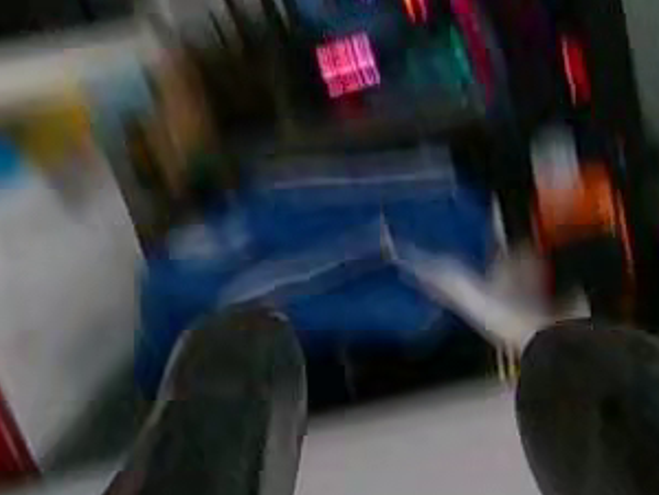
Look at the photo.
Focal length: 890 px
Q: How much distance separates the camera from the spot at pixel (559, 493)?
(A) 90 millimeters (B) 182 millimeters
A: A
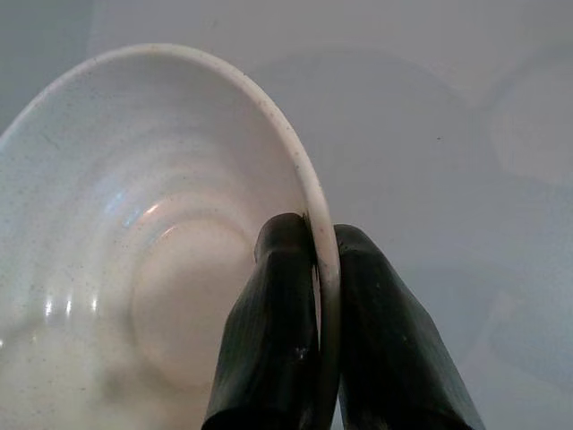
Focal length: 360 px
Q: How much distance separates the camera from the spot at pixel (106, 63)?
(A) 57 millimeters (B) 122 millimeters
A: B
